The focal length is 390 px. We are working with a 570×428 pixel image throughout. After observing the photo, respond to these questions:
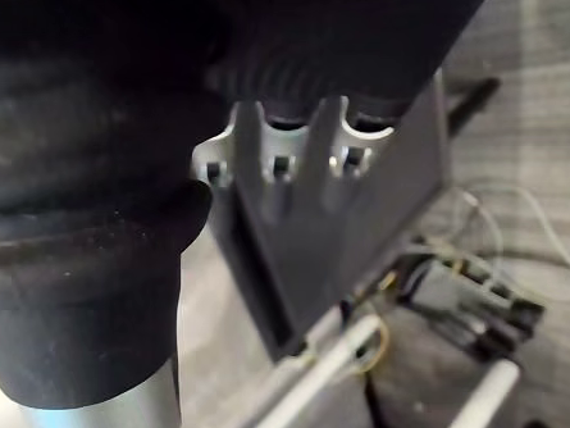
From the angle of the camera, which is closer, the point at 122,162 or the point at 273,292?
the point at 122,162

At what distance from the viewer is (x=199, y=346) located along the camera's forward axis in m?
0.894

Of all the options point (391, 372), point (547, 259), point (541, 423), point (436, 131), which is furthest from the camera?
point (391, 372)

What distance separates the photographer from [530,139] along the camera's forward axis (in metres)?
0.702

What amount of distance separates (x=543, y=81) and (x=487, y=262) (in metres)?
0.390

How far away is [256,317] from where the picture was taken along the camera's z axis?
1.192ft

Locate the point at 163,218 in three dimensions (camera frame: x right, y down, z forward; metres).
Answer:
(-0.019, 0.001, 0.060)

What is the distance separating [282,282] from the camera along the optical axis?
0.383m

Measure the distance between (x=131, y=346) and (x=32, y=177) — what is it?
3.2cm

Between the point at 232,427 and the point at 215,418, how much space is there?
0.262 feet

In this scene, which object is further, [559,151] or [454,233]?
[454,233]

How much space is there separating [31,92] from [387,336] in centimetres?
130.4

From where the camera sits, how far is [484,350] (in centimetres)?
98.7

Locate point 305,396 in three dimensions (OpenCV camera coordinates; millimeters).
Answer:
(60, 520, 1051)

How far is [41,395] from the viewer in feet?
0.192

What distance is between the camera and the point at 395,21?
0.070m

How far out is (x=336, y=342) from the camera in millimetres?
1144

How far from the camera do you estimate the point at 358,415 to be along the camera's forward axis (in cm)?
143.7

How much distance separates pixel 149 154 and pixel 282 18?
1.16 inches

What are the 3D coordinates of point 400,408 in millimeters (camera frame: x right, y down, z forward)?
(438, 736, 1427)

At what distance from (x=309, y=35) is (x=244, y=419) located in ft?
3.782

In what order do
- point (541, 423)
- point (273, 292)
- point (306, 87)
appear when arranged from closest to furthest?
point (306, 87), point (273, 292), point (541, 423)

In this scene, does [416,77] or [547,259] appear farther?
[547,259]
